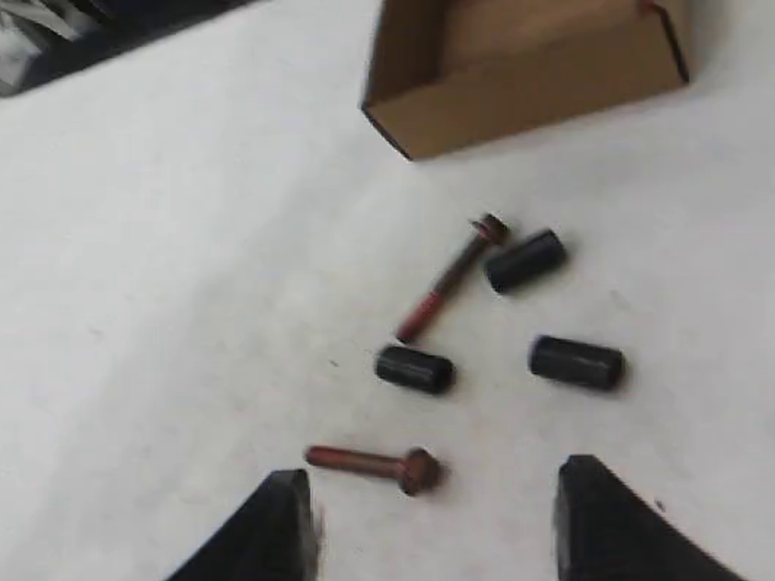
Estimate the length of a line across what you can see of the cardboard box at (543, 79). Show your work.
Actual size ~ 14.2 cm
Edges: (367, 79), (688, 79)
Apparent size = 688 - 367 = 321 px
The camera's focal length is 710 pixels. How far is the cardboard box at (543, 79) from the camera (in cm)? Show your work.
Depth = focal length * actual size / apparent size = 710 * 14.2 / 321 = 31.4 cm
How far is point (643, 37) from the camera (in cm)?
28.3
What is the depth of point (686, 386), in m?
0.25
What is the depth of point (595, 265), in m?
0.28
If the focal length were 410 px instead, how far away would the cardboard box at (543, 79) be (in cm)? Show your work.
Depth = focal length * actual size / apparent size = 410 * 14.2 / 321 = 18.1 cm
